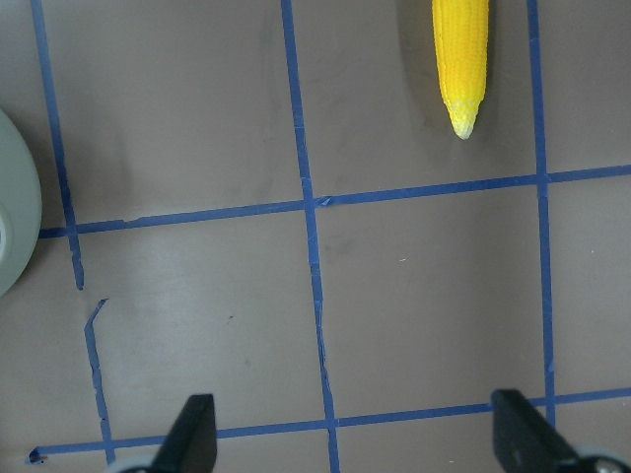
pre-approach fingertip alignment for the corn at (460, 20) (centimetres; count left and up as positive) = (-11, 22)
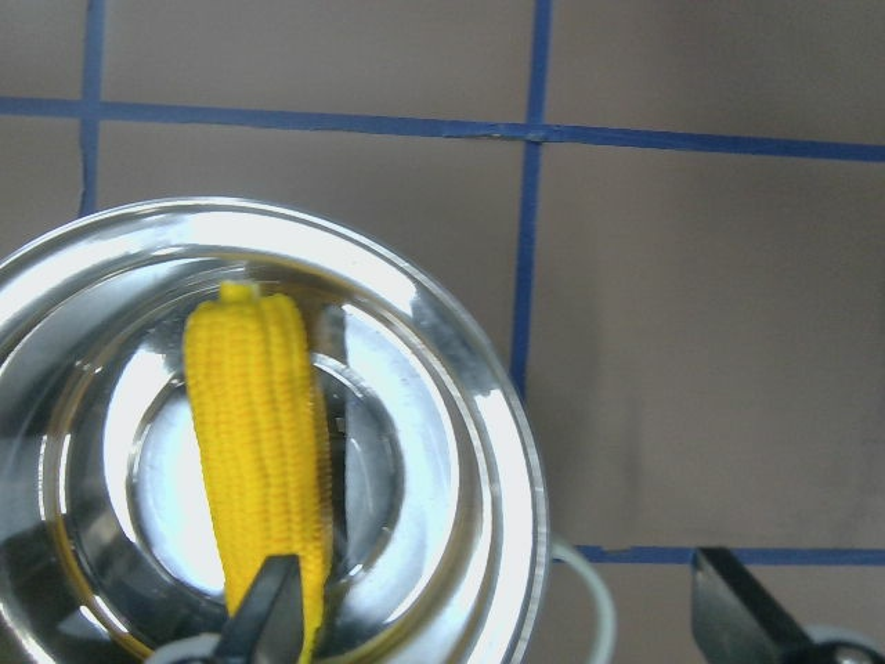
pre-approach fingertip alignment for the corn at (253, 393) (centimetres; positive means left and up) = (10, 2)
